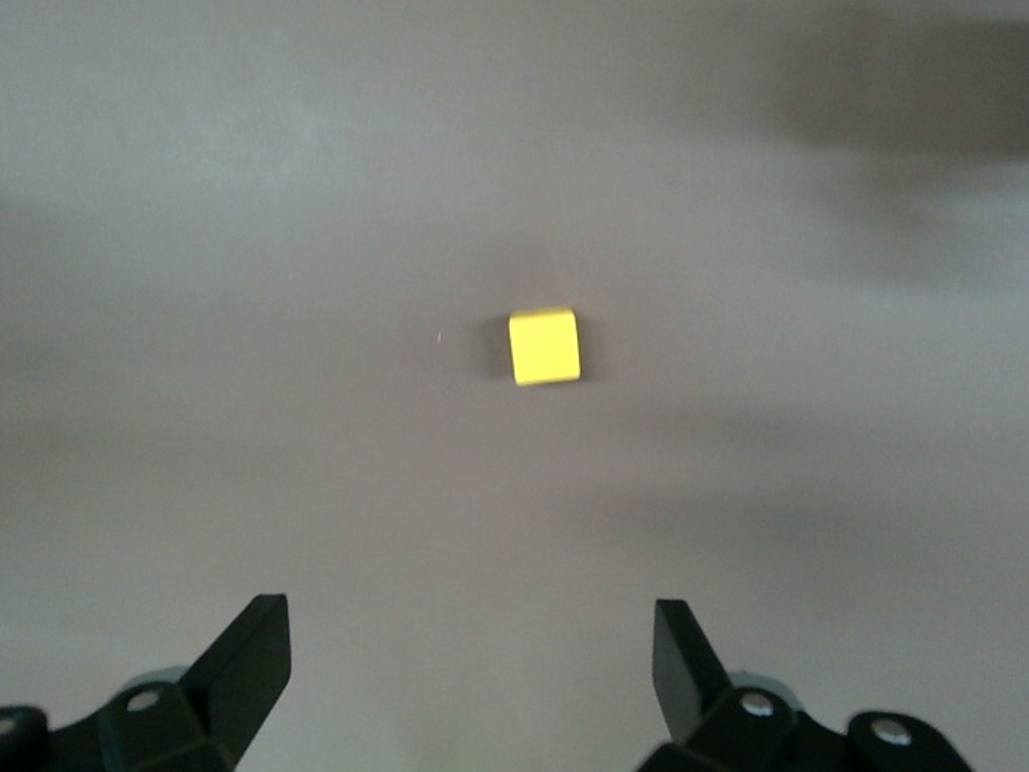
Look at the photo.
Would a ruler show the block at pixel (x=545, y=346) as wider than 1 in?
Yes.

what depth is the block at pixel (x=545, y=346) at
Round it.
Approximately 49 cm.

